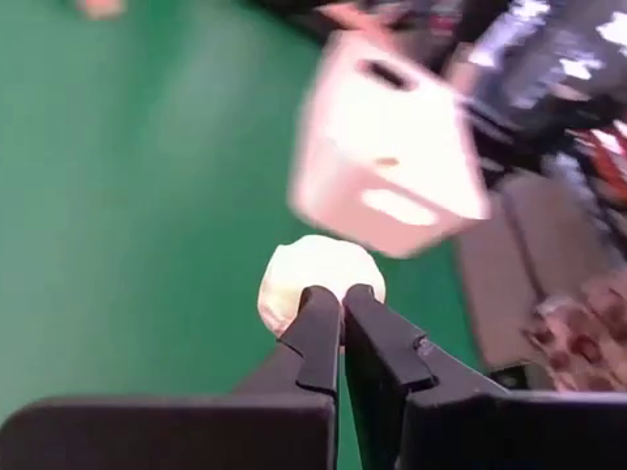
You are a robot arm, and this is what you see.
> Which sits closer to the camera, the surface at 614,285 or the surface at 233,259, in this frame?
surface at 233,259
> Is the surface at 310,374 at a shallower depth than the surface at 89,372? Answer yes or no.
Yes.
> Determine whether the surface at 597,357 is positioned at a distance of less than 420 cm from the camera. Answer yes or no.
Yes.
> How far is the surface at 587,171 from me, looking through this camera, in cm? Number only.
354.3
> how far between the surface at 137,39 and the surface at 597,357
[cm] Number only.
203.1
